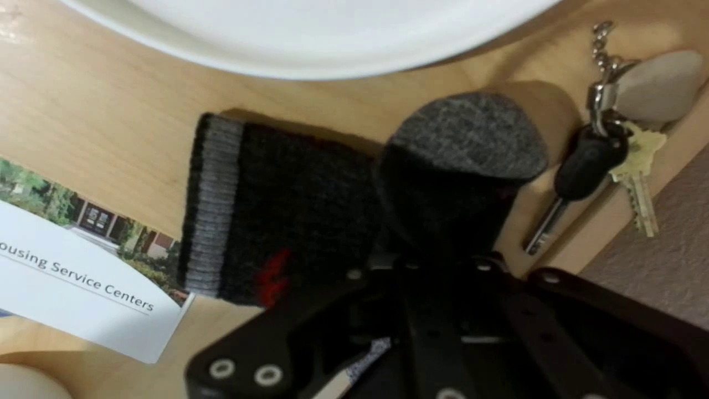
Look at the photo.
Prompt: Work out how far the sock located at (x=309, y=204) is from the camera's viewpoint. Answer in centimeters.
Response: 16.0

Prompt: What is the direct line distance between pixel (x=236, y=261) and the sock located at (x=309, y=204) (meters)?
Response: 0.039

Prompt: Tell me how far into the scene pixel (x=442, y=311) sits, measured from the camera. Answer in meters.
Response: 0.097

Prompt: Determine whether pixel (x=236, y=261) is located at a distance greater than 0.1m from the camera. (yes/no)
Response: yes

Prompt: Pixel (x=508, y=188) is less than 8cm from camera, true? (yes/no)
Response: no

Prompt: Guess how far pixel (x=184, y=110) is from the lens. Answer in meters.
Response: 0.153

